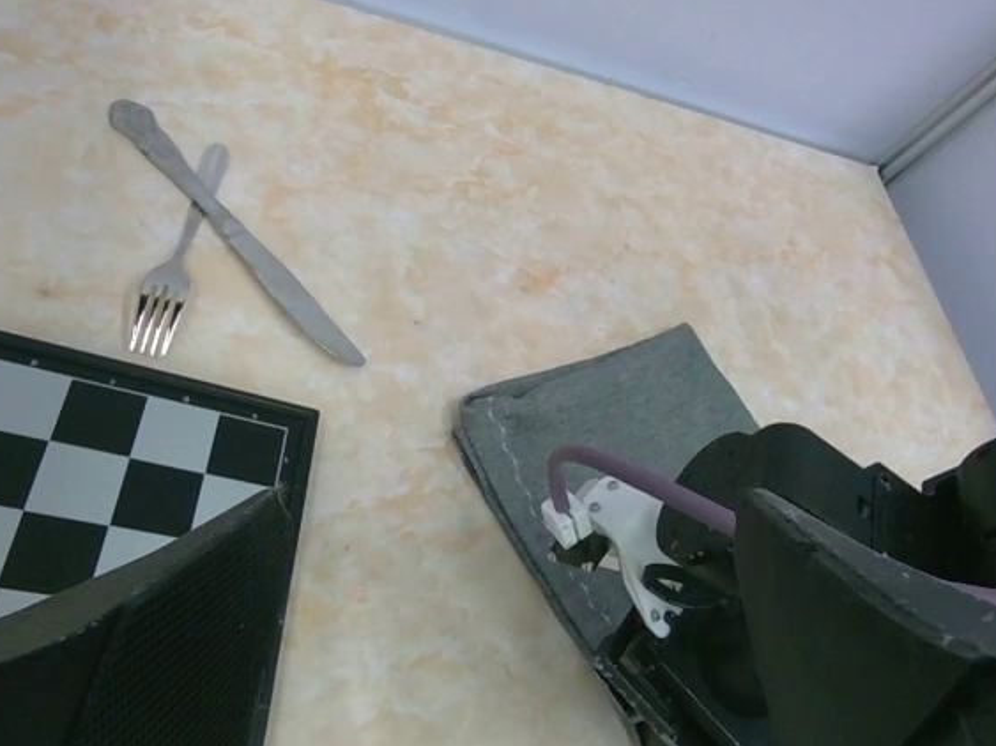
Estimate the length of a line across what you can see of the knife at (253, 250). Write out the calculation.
Real size: about 23.0 cm
Edge pixels: (116, 101), (359, 365)
Size in pixels = sqrt((359 - 116)^2 + (365 - 101)^2) = 359 px
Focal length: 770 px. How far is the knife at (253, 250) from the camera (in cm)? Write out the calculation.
Distance = focal length * real size / size in pixels = 770 * 23.0 / 359 = 49.3 cm
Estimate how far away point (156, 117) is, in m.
0.491
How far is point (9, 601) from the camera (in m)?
0.321
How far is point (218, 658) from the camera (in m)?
0.112
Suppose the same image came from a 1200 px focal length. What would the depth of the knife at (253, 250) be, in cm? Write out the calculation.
Distance = focal length * real size / size in pixels = 1200 * 23.0 / 359 = 76.9 cm
